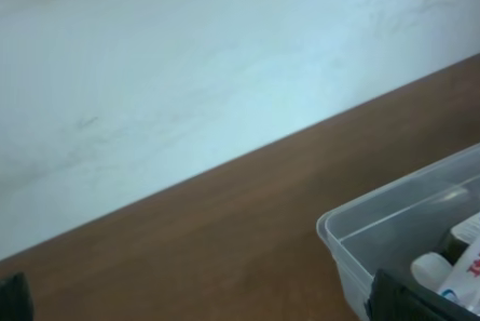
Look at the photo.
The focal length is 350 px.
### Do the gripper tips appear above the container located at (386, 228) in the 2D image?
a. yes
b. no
b

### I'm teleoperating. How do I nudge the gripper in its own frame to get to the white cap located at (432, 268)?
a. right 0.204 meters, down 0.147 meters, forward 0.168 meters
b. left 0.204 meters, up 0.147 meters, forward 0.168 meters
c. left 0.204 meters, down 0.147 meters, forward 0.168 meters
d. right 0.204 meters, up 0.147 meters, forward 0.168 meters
a

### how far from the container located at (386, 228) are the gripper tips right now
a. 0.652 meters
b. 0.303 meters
b

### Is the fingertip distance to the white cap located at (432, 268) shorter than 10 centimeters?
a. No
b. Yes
a

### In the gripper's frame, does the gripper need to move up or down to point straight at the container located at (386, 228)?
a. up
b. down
b

